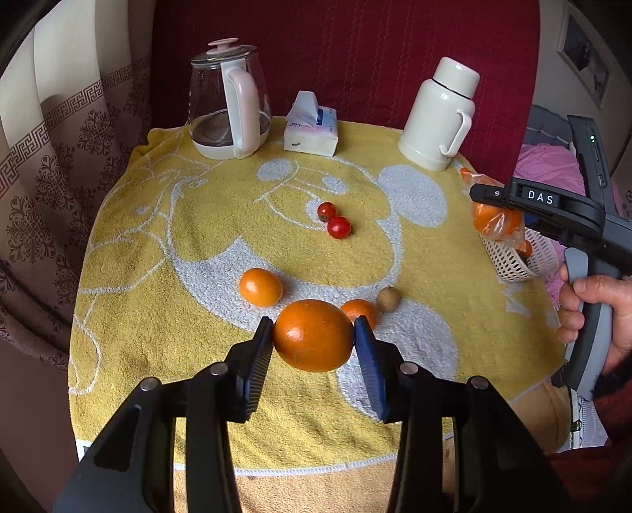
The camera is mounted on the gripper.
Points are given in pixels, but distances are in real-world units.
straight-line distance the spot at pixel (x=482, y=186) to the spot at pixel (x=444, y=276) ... 15.1 centimetres
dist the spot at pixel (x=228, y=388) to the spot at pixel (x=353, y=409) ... 17.5 centimetres
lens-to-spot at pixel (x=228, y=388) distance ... 6.8 centimetres
